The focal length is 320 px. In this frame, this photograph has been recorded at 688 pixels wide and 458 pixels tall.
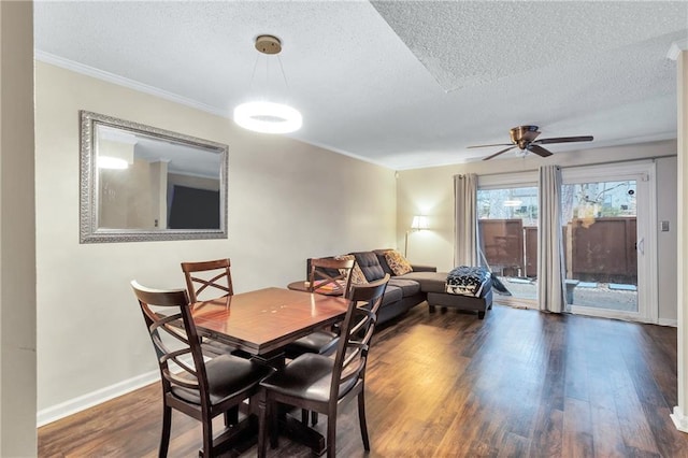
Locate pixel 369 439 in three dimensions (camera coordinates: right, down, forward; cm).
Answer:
(15, 127, 193)

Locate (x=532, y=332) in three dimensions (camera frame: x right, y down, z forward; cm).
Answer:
(229, 126, 388)

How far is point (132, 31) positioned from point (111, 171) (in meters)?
1.03

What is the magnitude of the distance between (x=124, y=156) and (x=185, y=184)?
522mm

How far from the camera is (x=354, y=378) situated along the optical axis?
175cm

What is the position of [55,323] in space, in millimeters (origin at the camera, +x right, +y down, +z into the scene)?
(-1980, 645, 2199)

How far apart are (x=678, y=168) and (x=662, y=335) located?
2.84 m

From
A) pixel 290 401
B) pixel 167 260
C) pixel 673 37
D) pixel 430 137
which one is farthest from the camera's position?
pixel 430 137

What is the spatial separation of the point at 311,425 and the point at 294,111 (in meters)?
2.01

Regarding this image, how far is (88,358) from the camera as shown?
2.35 metres

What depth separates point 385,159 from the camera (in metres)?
5.59

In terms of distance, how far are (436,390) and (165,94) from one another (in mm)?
3332

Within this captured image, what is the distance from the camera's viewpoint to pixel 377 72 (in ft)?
7.91

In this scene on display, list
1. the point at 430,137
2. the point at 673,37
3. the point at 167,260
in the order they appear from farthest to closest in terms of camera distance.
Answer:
the point at 430,137, the point at 167,260, the point at 673,37

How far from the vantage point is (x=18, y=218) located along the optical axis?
0.49 meters

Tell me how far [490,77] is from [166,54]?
217cm

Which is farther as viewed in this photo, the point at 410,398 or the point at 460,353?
the point at 460,353

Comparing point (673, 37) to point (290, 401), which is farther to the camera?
point (673, 37)

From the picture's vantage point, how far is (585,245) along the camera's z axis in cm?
476

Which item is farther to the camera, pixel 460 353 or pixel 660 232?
pixel 660 232

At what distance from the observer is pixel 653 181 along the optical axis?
4.26 metres

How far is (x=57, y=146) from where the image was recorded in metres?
2.20

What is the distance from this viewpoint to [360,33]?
192 cm
